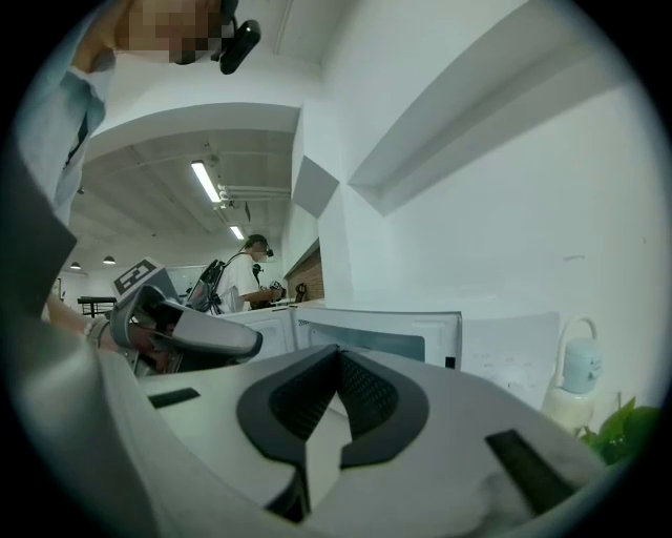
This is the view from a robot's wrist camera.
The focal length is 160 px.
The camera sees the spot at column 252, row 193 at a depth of 247.2 centimeters.
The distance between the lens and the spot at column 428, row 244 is 45.4 centimeters.
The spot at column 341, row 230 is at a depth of 62.0 centimeters.
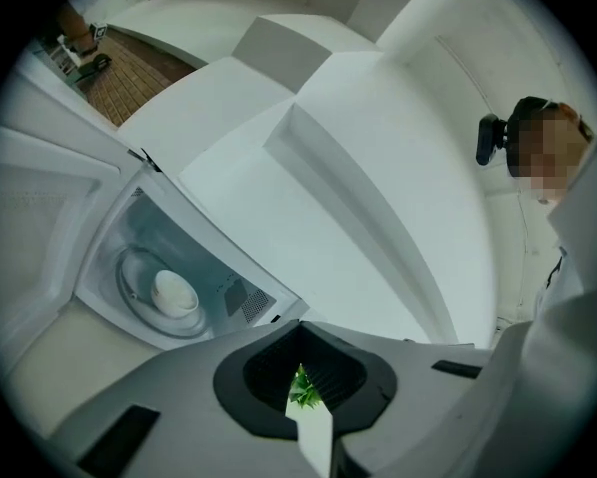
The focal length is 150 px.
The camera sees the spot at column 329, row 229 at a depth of 60.7 centimeters.
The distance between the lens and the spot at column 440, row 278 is 58.8 centimeters.
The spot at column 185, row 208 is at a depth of 15.4 centimeters.
